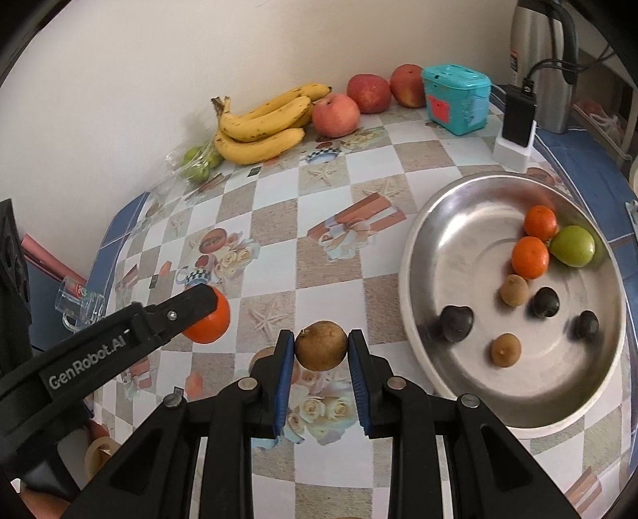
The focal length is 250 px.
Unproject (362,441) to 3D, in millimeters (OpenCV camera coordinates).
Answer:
(34, 139, 151)

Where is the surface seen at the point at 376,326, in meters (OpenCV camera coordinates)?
(0.048, 0.055, 0.196)

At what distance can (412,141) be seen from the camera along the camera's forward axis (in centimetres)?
28.8

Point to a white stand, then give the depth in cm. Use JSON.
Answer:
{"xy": [512, 156], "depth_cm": 20.8}

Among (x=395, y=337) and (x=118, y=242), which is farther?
(x=118, y=242)

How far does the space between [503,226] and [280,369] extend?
0.774 feet

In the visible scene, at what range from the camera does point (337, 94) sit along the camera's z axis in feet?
1.00

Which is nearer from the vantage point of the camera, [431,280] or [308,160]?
[431,280]

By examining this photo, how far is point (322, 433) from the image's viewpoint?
163 millimetres

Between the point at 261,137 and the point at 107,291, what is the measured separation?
1.530ft

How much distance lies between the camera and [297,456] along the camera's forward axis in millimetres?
157

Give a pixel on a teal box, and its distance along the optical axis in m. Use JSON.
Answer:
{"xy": [457, 99], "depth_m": 0.224}

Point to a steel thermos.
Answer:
(553,102)

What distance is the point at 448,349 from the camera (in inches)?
6.35

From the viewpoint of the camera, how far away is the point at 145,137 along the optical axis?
441mm

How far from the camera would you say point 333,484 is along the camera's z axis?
0.14 meters

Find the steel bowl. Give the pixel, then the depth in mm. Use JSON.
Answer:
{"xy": [440, 222], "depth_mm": 202}

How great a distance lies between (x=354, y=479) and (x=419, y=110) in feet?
1.56

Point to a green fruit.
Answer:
[572, 245]

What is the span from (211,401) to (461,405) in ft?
0.28

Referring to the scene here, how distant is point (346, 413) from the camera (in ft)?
0.55

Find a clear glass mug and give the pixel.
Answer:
[79, 305]

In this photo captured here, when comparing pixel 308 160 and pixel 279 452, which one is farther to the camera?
pixel 308 160
